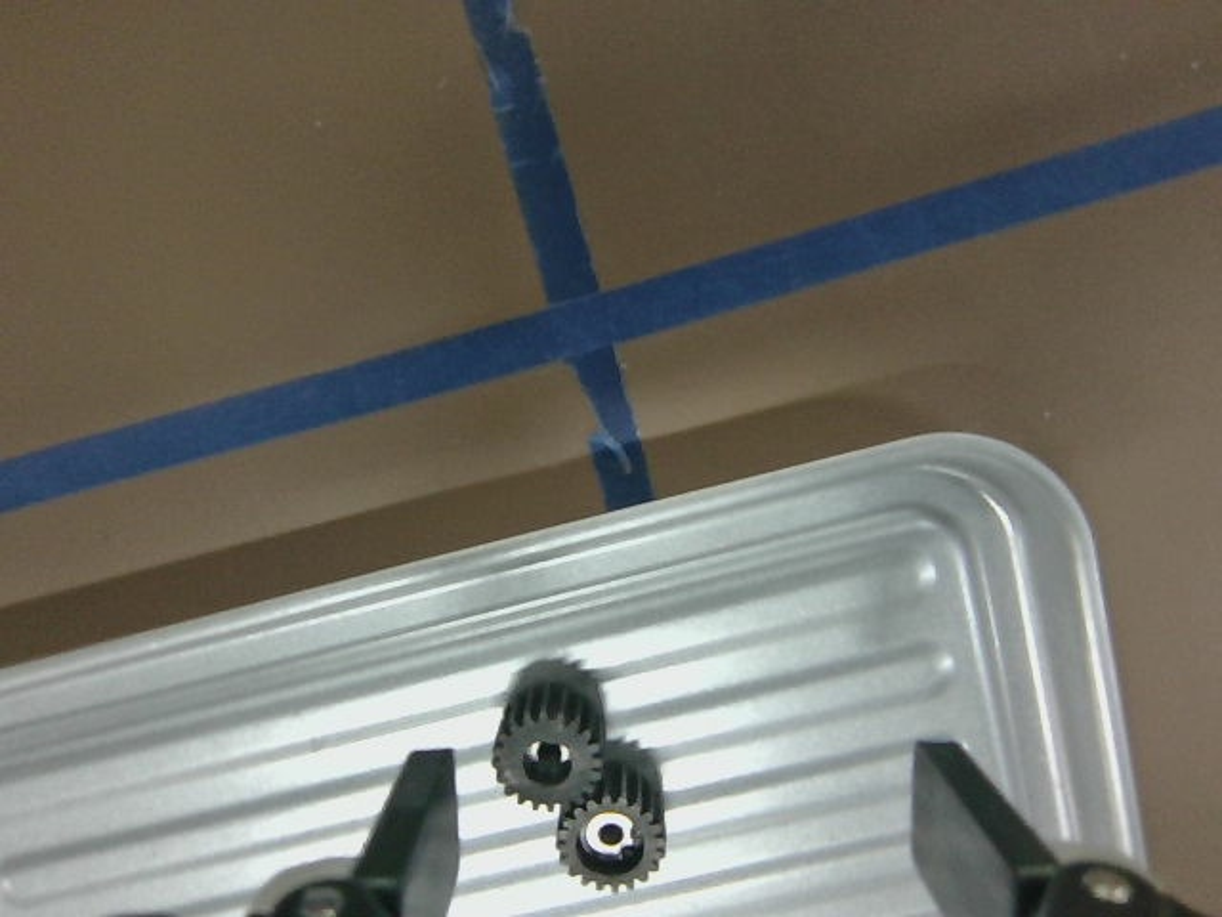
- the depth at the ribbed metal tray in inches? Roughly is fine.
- approximately 7 in
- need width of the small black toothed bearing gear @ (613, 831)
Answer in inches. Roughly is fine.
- approximately 1 in
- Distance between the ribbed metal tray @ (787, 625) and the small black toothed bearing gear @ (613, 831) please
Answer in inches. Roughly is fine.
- approximately 2 in
